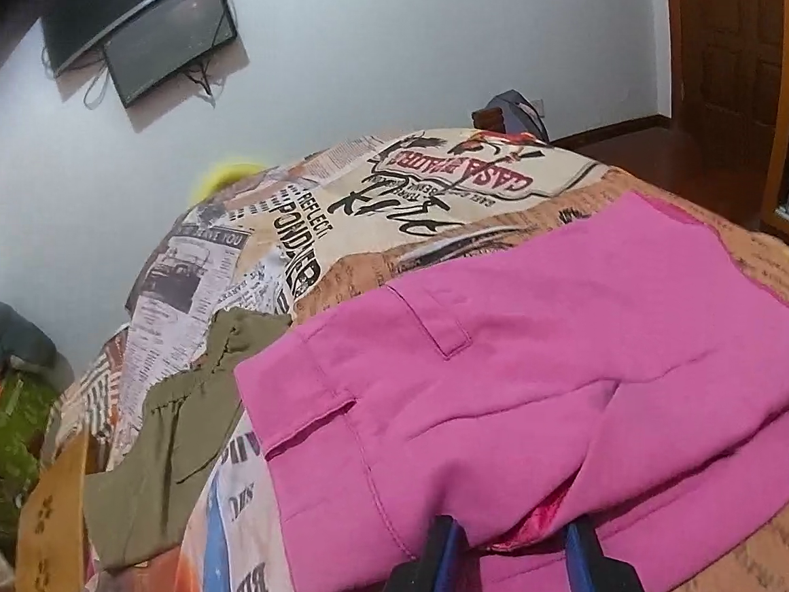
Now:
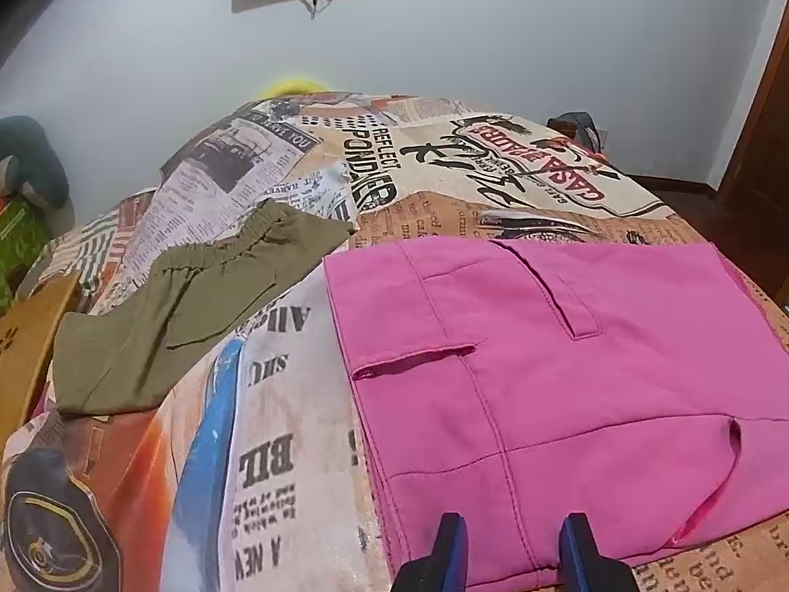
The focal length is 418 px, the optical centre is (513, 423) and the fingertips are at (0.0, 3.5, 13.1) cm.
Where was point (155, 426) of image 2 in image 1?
[183, 560]
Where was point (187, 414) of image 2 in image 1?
[203, 548]
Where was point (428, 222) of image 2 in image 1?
[346, 294]
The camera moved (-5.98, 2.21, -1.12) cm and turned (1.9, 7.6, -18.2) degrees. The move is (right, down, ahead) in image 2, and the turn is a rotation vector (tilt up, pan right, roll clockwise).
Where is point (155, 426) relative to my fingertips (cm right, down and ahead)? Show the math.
Match in image 1: (183, 560)
Lens distortion: too large to triangulate
Depth by eye ≈ 20.0 cm
Right of the camera ≈ -23.6 cm
Down from the camera ≈ 0.2 cm
Offset = (right, down, depth) − fingertips = (-23.6, 0.2, 20.0) − (0.0, 3.5, 13.1) = (-23.6, -3.3, 6.9) cm
Between the fingers? no
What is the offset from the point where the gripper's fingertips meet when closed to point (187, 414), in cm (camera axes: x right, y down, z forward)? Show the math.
Match in image 1: (203, 548)
Lens distortion: too large to triangulate
Depth by eye ≈ 19.7 cm
Right of the camera ≈ -19.8 cm
Down from the camera ≈ -0.5 cm
Offset = (right, down, depth) − fingertips = (-19.8, -0.5, 19.7) − (0.0, 3.5, 13.1) = (-19.8, -4.0, 6.6) cm
Between the fingers? no
